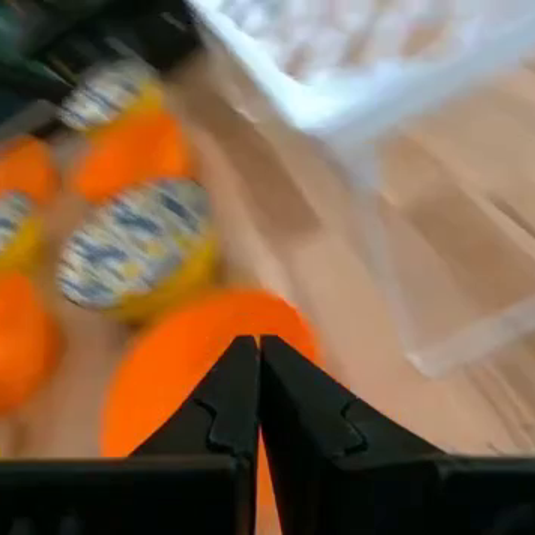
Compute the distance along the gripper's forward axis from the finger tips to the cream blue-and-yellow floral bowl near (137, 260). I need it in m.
0.268 m.
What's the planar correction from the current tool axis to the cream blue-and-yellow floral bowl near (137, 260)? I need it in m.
Left by 0.075 m; down by 0.072 m.
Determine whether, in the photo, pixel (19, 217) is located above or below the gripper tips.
Above.
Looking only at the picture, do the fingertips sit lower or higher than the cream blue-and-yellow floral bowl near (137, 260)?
Lower.
